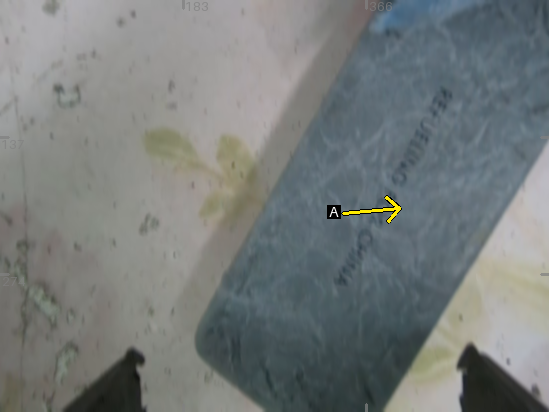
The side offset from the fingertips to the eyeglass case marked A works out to 3.0 cm right.
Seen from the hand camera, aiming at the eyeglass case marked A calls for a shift up.
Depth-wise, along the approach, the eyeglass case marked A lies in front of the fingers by 2.9 cm.
